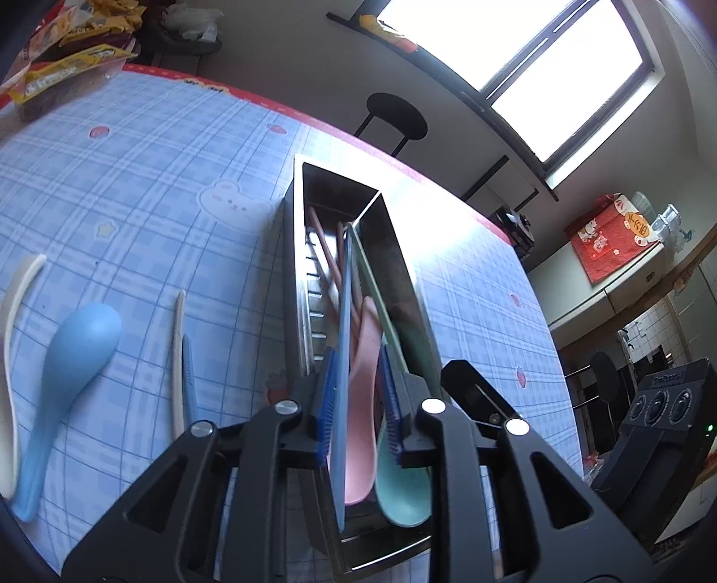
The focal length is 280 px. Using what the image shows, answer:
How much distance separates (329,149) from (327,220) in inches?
6.02

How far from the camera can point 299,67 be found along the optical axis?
787 millimetres

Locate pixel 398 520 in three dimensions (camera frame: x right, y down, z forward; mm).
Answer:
(22, 125, 108)

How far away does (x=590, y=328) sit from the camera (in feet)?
4.66

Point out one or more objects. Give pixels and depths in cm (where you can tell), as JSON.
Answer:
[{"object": "long metal tray", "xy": [291, 268]}, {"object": "blue spoon", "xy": [75, 354]}, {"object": "white spoon", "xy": [6, 318]}, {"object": "white chopstick", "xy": [179, 350], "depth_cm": 12.2}, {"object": "blue chopstick", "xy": [342, 340]}, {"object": "pink spoon", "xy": [363, 403], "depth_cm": 15.1}]

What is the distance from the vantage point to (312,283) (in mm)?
202

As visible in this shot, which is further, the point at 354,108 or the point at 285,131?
the point at 354,108

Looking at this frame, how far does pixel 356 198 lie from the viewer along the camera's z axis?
0.848 ft

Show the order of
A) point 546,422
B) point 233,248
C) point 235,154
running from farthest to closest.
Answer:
point 546,422 > point 235,154 > point 233,248

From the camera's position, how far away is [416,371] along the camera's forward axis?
178mm

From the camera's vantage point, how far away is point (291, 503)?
11.0 cm

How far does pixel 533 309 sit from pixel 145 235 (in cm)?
57.4

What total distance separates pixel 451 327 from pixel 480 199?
135.4cm

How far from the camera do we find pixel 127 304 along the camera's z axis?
4.59 inches

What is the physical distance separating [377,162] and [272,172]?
208 millimetres

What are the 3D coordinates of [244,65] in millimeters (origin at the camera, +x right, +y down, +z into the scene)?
(-438, -856, 740)

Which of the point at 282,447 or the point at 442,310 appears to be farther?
the point at 442,310

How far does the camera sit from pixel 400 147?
36.33 inches
